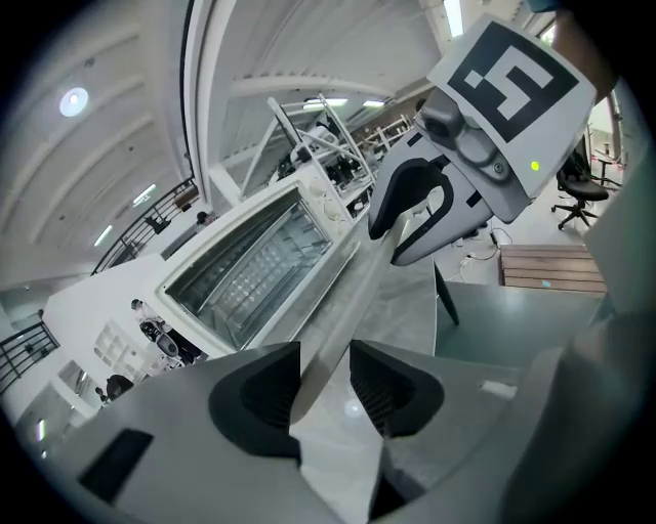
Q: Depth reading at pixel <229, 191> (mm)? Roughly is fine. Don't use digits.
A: two thousand one hundred sixty-six millimetres
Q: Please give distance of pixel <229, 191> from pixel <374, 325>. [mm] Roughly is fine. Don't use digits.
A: two thousand eight hundred sixty-seven millimetres
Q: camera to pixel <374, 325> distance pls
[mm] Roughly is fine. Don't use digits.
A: two hundred thirty-eight millimetres
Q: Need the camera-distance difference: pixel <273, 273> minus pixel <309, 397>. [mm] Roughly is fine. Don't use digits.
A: four hundred twenty-three millimetres
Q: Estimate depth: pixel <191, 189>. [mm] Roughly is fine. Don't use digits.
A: three thousand one hundred seventy-six millimetres
